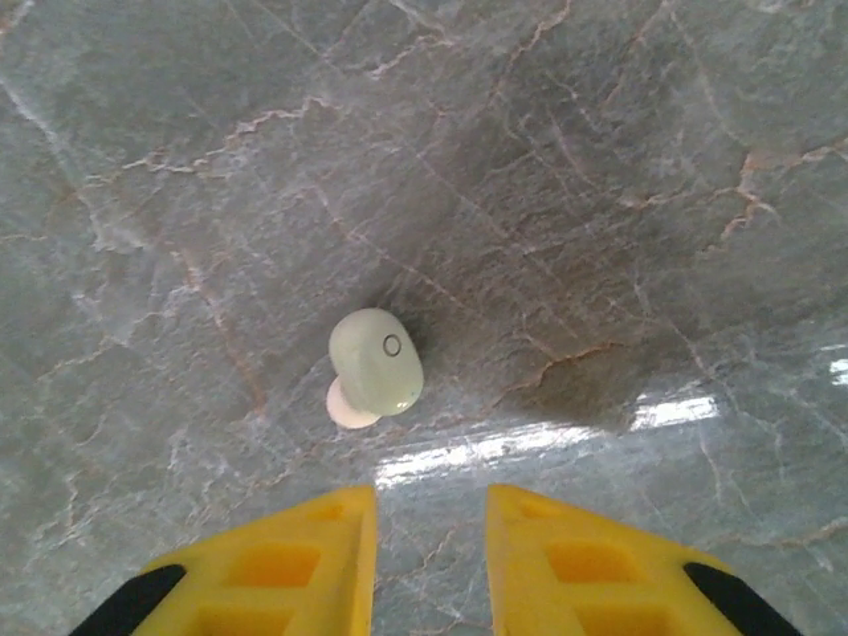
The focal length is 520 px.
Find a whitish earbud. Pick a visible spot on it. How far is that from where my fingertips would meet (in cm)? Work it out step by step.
Where the fingertips would meet: at (431, 508), depth ≈ 9.3 cm
Whitish earbud: at (375, 361), depth ≈ 9.6 cm
Ahead = object depth - fingertip depth = 9.6 - 9.3 = 0.3 cm
Right of the fingertips ≈ -1.0 cm
Down from the fingertips ≈ -2.6 cm
Straight-line distance = √(ahead² + right² + down²) = √(0.3² + (-1.0)² + (-2.6)²) = 2.8 cm
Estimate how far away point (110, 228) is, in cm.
11.5
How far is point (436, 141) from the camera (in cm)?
9.1
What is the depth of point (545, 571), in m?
0.06
